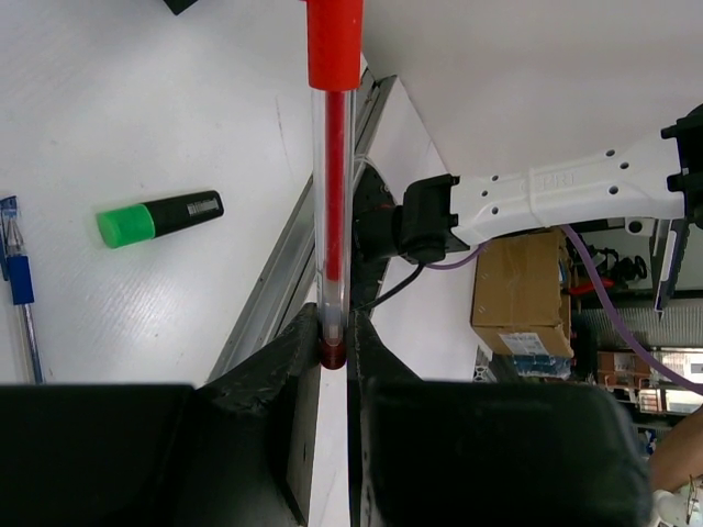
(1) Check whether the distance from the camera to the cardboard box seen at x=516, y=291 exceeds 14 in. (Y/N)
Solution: Y
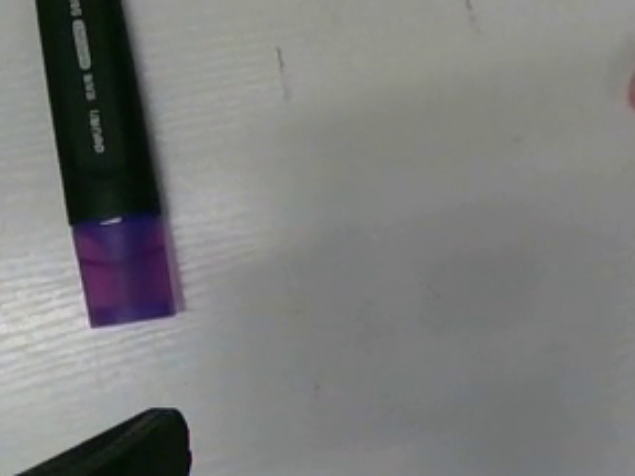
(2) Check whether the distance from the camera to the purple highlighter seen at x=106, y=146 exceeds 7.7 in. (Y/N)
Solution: Y
